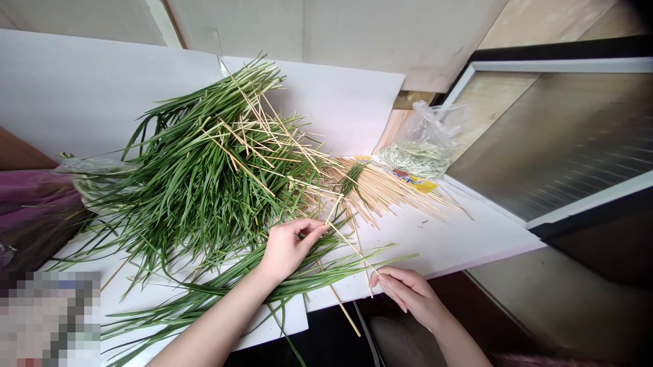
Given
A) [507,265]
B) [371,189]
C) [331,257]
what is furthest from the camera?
[507,265]

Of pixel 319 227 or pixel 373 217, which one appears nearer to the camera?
pixel 319 227

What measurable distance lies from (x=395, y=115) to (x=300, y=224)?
65.3cm

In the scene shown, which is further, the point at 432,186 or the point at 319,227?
the point at 432,186

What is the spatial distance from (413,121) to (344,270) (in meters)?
0.589

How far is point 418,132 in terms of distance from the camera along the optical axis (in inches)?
20.66

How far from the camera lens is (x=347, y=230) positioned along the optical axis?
36.6 centimetres

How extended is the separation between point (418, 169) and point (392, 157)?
0.112m

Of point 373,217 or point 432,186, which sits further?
point 432,186

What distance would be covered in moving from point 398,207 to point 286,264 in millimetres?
354

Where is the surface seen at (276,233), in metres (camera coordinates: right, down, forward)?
(-0.062, 0.090, 0.231)

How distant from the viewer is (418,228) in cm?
39.4

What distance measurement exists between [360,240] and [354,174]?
30.3 cm

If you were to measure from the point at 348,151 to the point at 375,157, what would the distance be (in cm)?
12.7

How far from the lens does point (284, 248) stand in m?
0.218

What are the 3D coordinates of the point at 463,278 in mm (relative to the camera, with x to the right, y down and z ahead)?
(1294, 1109, 1464)

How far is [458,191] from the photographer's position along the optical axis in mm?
540

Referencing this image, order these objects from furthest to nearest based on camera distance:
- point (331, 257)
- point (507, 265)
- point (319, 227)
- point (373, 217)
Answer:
1. point (507, 265)
2. point (373, 217)
3. point (331, 257)
4. point (319, 227)

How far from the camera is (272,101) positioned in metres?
0.502

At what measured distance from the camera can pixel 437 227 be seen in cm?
40.2

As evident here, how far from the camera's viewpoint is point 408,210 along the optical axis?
1.451 feet

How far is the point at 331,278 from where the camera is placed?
0.249m

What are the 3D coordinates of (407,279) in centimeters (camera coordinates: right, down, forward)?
(12.7, 18.1, 23.6)
